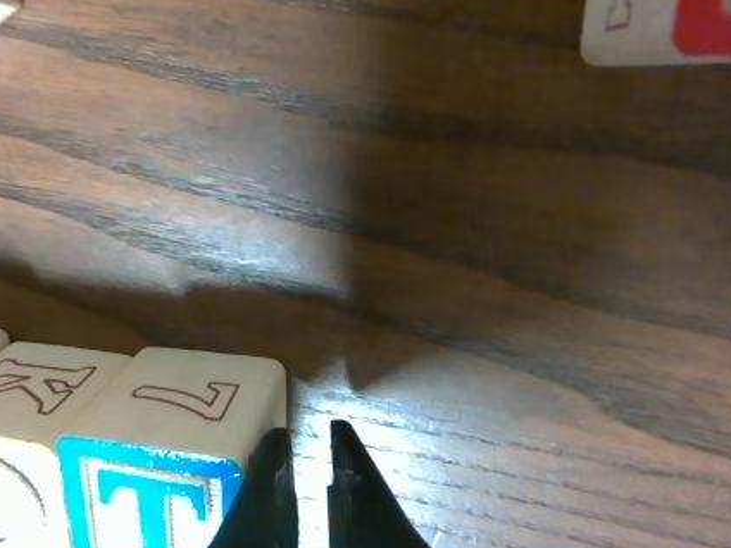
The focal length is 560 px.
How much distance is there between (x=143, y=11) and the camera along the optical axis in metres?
0.087

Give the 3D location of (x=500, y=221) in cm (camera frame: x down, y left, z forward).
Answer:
(-0.9, -2.2, 9.5)

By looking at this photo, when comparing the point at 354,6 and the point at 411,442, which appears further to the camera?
the point at 411,442

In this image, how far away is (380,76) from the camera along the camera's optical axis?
0.089 metres

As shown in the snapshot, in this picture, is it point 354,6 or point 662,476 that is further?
point 662,476

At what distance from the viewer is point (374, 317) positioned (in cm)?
10.2

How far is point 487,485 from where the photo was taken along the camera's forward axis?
0.112 meters

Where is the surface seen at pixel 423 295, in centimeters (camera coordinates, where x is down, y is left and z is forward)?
(0.4, -1.0, 10.0)

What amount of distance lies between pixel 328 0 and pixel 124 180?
0.047 meters

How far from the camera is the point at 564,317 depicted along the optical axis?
0.099m

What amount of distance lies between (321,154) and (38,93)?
0.171 ft

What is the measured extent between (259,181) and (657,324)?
70 mm

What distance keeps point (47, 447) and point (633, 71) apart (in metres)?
0.103

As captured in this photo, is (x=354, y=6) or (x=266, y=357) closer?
(x=354, y=6)

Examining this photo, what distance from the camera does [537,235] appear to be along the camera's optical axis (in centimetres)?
9.5

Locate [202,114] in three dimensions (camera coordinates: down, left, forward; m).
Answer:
(-0.027, 0.028, 0.092)

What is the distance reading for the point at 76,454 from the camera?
0.078m

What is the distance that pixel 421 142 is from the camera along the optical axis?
0.300 ft

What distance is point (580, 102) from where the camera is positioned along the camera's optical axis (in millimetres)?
88

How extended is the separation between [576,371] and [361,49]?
6.6 cm

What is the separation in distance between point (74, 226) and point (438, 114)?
6.9 centimetres
